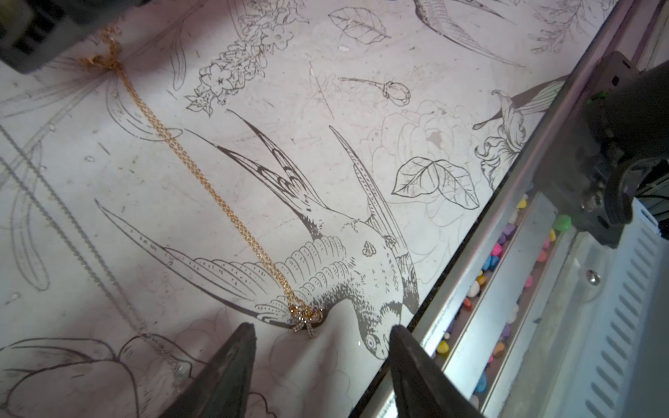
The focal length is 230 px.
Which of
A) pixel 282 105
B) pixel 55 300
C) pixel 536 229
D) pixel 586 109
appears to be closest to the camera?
pixel 55 300

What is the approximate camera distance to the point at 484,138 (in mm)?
183

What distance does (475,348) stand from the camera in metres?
0.14

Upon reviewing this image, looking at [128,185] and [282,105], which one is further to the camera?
[282,105]

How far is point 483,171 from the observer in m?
0.17

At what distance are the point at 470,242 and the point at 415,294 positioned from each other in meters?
0.06

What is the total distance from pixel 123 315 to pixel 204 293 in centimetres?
3.4

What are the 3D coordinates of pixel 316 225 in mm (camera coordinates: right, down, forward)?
(-4, 11, 136)

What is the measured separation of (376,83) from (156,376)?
7.96 inches

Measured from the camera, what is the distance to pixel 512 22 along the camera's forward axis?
0.748 feet

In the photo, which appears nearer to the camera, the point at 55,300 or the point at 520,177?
the point at 55,300

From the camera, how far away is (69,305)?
0.10m

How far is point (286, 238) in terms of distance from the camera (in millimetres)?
130

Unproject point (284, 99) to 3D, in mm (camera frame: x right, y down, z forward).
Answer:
(-25, -63, 151)

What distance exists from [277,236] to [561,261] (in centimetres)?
19.9

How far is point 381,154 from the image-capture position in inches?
6.20

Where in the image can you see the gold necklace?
(202, 181)

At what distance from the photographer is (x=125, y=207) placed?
0.12 m
